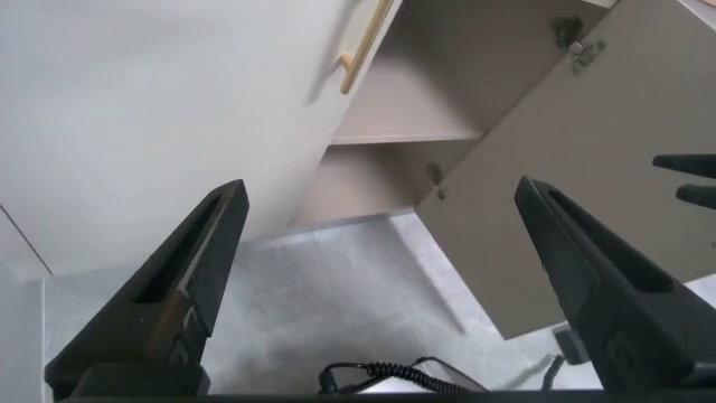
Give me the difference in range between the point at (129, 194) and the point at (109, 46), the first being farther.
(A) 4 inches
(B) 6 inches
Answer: B
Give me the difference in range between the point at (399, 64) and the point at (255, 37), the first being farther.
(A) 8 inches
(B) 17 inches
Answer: B
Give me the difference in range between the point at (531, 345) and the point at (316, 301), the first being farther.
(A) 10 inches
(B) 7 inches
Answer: A
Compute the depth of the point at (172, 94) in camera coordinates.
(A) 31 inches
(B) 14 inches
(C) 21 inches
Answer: B
